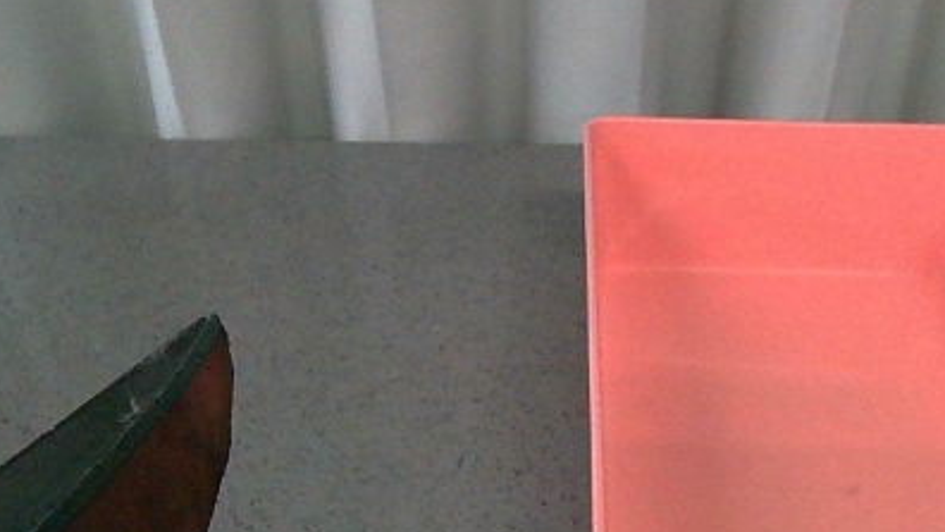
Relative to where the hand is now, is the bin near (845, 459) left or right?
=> right
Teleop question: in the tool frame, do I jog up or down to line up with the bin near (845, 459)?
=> Down.
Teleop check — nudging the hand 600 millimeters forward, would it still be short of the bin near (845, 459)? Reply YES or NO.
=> NO.
